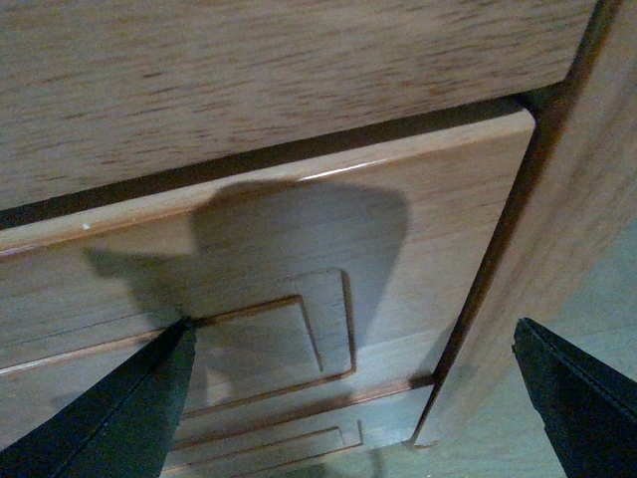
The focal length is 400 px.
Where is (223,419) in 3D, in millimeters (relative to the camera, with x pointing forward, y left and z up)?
(147, 35, -66)

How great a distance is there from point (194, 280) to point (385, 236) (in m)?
0.04

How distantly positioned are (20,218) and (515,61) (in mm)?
87

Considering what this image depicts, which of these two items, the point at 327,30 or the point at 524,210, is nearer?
the point at 327,30

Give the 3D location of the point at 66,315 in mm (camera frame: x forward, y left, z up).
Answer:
(85, 54, -15)

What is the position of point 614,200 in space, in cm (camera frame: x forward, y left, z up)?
(9.1, -6.8, 1.0)

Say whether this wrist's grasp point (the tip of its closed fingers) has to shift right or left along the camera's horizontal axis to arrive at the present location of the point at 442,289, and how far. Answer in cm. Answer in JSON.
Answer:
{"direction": "right", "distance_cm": 2.6}

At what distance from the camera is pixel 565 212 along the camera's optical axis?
8.9 cm

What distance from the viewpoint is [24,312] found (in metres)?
0.08

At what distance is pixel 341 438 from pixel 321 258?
150 millimetres

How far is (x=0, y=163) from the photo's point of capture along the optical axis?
0.06 m

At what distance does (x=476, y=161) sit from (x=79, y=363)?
0.341ft

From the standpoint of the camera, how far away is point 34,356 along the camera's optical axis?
93mm

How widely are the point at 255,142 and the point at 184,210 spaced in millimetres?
17

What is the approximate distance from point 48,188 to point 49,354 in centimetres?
5.0

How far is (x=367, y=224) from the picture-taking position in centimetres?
8.0

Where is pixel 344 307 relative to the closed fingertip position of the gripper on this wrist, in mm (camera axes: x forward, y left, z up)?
(3, 1, 6)

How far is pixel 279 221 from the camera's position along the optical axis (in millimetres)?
74

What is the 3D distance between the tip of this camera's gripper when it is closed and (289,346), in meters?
0.02

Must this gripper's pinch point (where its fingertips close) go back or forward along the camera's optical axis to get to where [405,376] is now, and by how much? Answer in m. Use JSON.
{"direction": "forward", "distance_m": 0.054}

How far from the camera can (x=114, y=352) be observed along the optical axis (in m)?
0.10

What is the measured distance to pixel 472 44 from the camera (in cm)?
5.9

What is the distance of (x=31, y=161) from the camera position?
0.200ft

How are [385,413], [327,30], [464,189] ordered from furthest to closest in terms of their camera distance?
[385,413] → [464,189] → [327,30]

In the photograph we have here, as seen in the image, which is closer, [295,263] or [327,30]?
[327,30]

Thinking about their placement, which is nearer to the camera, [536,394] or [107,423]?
[107,423]

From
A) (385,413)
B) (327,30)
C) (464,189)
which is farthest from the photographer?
(385,413)
